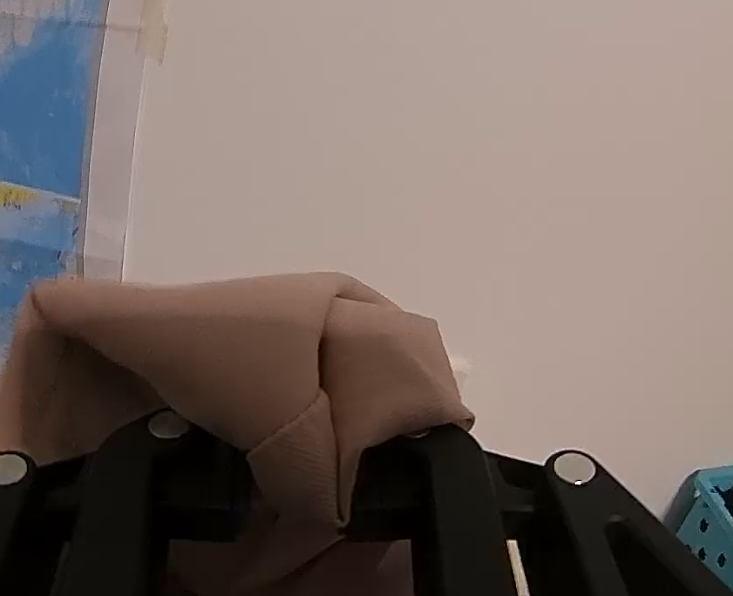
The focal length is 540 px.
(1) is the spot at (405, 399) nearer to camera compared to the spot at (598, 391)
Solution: Yes
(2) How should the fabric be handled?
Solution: Keep a firm but gentle grip on the fabric so it doesn't slip or snag.
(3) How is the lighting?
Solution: Soft and slightly dim
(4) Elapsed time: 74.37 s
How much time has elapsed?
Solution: The elapsed time is 74.37 seconds.
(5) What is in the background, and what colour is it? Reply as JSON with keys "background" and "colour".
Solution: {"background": "plain wall", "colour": "off-white"}
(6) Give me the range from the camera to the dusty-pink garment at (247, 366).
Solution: 80 mm
